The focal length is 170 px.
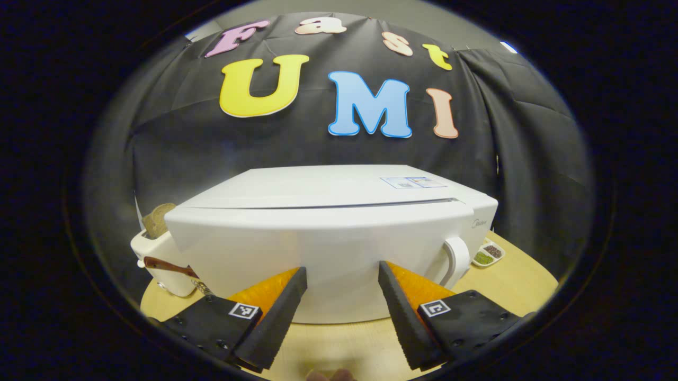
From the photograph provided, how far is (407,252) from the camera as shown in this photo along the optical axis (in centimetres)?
15.0

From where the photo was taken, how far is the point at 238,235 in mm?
126

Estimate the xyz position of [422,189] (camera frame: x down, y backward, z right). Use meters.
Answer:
(-0.006, -0.212, 0.114)

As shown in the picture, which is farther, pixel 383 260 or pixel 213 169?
pixel 213 169

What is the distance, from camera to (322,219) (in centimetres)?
13.5

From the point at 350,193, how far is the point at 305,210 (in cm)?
6.6

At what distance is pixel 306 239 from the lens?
13.3 cm

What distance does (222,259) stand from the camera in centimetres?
13.2

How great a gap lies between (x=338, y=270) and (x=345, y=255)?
0.075 feet

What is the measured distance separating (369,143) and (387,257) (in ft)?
1.828

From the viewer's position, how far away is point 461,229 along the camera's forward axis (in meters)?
0.154

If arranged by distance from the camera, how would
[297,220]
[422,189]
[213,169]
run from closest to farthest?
1. [297,220]
2. [422,189]
3. [213,169]

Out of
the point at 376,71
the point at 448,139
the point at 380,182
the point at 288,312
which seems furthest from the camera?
the point at 448,139

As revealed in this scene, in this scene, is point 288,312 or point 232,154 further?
point 232,154

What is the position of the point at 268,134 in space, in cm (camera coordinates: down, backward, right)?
(-23.1, -51.8, -24.4)

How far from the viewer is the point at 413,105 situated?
2.026 feet

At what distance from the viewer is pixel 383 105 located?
0.590 metres

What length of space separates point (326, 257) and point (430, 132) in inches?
30.80

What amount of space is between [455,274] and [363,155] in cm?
56.6

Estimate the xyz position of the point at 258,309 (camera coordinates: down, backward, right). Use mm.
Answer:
(76, -66, -46)

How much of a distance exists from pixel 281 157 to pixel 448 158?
760 millimetres

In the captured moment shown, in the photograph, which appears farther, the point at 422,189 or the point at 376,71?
the point at 376,71

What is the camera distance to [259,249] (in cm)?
13.2
